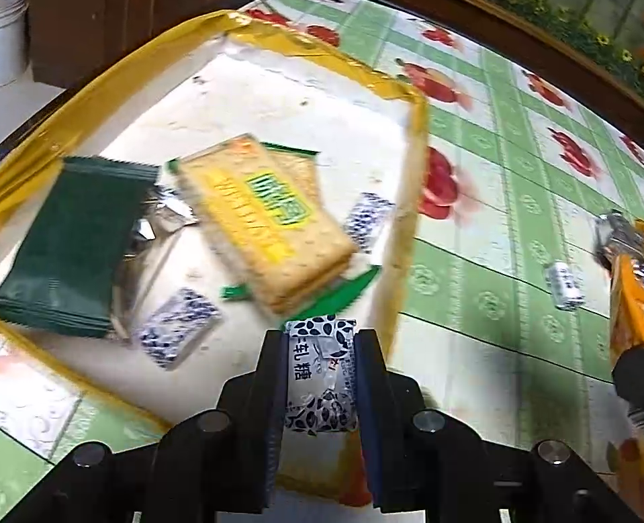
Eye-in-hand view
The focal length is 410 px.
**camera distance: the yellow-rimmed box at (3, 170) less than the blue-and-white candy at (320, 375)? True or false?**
false

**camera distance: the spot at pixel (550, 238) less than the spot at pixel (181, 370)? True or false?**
false

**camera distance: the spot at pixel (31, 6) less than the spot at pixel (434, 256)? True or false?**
false

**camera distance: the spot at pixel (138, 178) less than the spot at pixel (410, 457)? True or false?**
false

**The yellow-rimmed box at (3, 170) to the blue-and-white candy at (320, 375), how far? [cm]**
around 16.5 centimetres

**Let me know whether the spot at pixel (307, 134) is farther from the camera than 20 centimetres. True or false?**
true

